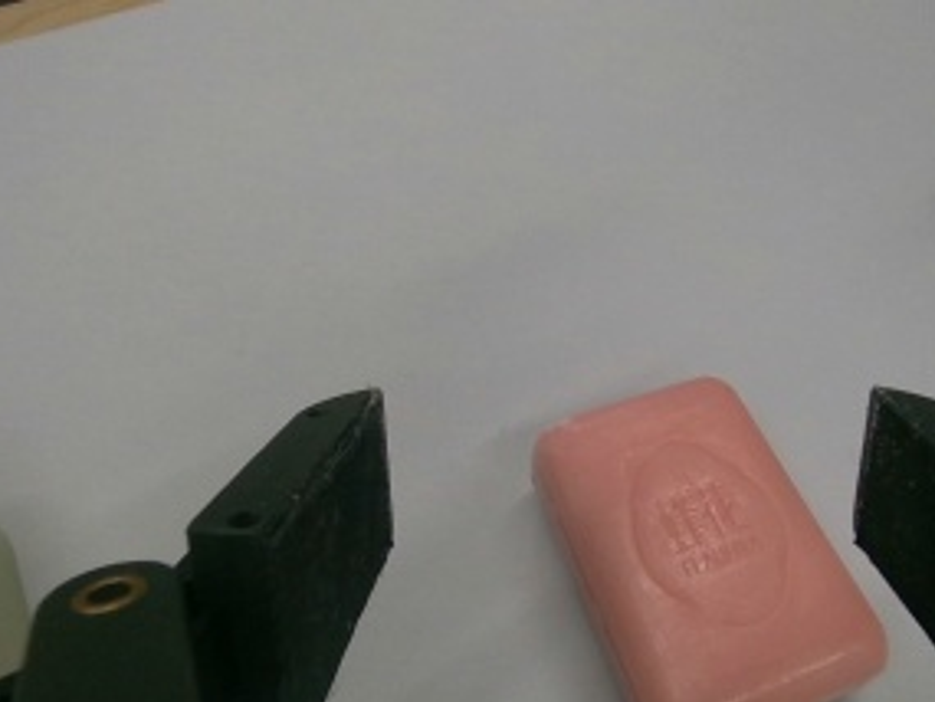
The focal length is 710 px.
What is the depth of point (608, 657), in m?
0.164
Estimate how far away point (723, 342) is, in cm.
21.6
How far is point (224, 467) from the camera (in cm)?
18.6
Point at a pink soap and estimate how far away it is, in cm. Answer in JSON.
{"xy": [743, 631], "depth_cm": 14.2}
